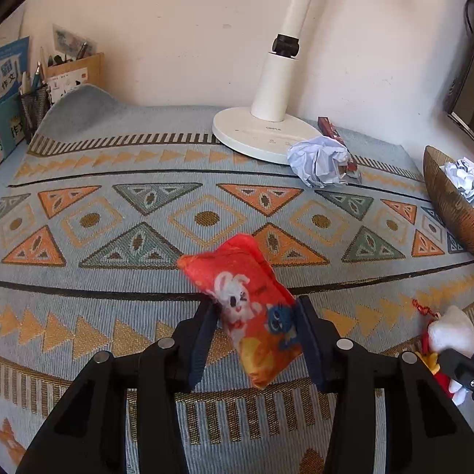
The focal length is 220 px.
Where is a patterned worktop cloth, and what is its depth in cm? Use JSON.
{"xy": [111, 226], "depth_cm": 14.6}
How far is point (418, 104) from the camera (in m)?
0.315
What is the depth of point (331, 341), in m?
0.078
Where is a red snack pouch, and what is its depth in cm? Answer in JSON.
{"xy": [248, 305], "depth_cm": 10.2}
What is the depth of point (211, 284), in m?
0.110
